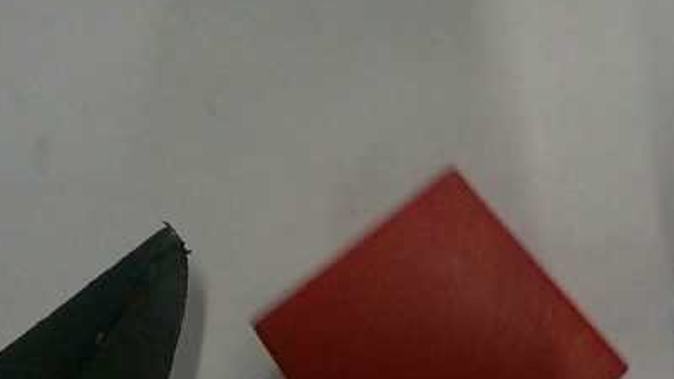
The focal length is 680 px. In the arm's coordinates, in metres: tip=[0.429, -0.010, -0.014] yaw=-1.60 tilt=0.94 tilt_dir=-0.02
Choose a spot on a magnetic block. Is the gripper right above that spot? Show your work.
Magnetic block: at (441, 349)
Going straight down, the gripper lands at: (467, 259)
Offset right in the image ≈ -0.005 m
Offset up in the image ≈ -0.014 m
Image right, in the arm's axes = (cos(yaw), sin(yaw)) = (cos(-1.60), sin(-1.60)) = (-0.029, -1.000)
Image up, in the arm's axes = (-sin(yaw), cos(yaw)) = (1.000, -0.029)
Move = offset right × image right + offset up × image up = -0.005 × (-0.029, -1.000) + (-0.014) × (1.000, -0.029) = (-0.014, 0.005) m
New position = tip + move = (0.429, -0.010) + (-0.014, 0.005) = (0.415, -0.005) m
Distance to move = √((-0.014)² + 0.005²) = 0.015 m
Lined up (within 0.02 m)? 0.015 < 0.02, so yes
